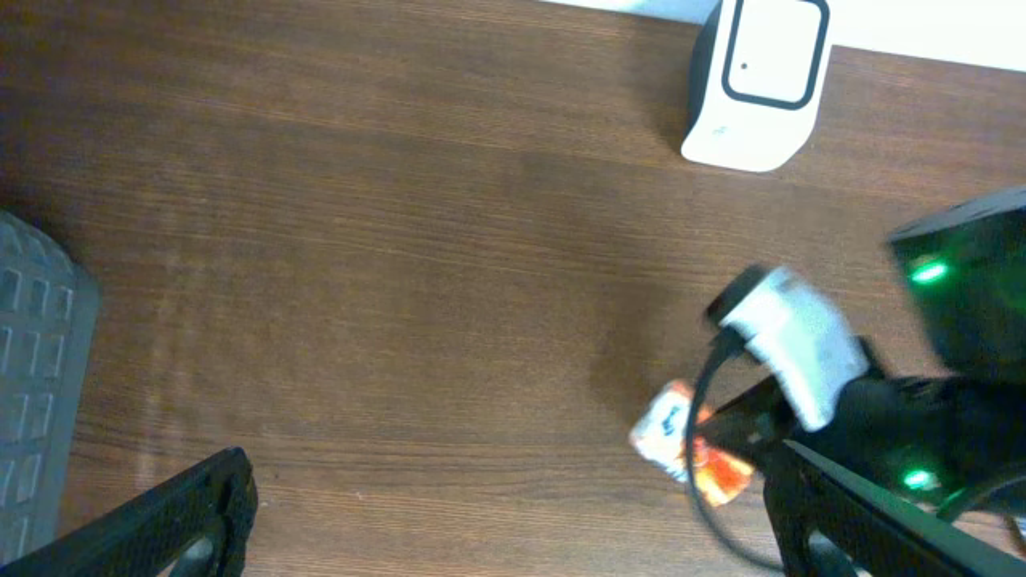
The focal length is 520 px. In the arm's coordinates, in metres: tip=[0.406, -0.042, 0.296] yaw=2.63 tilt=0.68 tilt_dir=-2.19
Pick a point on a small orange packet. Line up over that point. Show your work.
Small orange packet: at (725, 473)
Spot straight below the gripper: (476, 424)
Error right in the picture ≈ 0.173 m
Error up in the picture ≈ -0.032 m
Picture right, in the arm's axes = (cos(yaw), sin(yaw)) = (cos(2.63), sin(2.63)) = (-0.872, 0.490)
Picture up, in the arm's axes = (-sin(yaw), cos(yaw)) = (-0.490, -0.872)
Move = error right * picture right + error up * picture up = 0.173 * (-0.872, 0.490) + (-0.032) * (-0.490, -0.872) = (-0.135, 0.113) m
Goal = tip + move = (0.406, -0.042) + (-0.135, 0.113) = (0.271, 0.071) m
Length of the move = sqrt((-0.135)^2 + 0.113^2) = 0.176 m
Already lined up (within 0.02 m)? 0.176 >= 0.02, so no
